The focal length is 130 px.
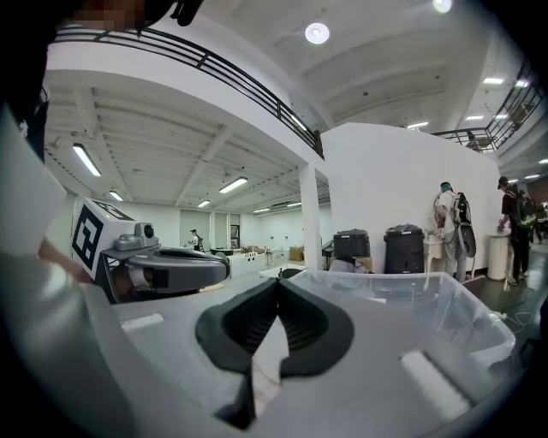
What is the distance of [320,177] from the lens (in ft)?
9.43

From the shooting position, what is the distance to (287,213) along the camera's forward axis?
597.1 centimetres

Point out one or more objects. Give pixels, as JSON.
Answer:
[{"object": "bin", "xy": [419, 299]}]

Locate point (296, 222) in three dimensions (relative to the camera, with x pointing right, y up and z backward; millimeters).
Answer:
(864, -340, -5757)

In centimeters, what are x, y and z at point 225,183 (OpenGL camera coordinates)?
(-150.2, 92.3, -354.0)

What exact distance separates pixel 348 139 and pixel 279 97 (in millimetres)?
1855

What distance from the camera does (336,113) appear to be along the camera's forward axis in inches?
179.12

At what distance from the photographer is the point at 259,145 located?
203.6 centimetres

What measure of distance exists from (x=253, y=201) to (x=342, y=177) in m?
3.73

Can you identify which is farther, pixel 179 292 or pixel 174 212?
pixel 174 212

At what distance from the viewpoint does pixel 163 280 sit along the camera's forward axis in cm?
8.7

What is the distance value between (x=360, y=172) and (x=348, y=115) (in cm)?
436.7

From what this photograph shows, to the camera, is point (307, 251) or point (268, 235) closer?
point (307, 251)

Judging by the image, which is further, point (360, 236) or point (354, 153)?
point (354, 153)

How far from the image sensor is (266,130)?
59.04 inches

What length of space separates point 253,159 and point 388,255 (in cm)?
287.0

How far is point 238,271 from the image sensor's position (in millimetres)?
3863

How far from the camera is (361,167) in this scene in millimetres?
2382
